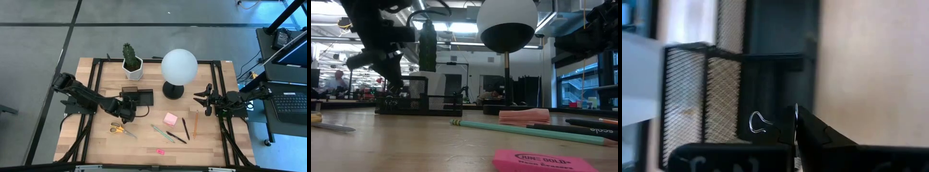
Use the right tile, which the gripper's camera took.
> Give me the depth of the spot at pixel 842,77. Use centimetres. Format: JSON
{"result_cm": 15.3}
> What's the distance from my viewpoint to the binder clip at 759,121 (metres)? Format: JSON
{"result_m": 0.195}
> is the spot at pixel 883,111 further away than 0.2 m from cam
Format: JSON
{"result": false}
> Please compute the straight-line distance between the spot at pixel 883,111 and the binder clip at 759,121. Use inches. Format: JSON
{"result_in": 5.2}
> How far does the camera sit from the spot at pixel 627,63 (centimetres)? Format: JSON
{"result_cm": 18.0}
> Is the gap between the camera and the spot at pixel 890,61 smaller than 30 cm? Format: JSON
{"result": true}
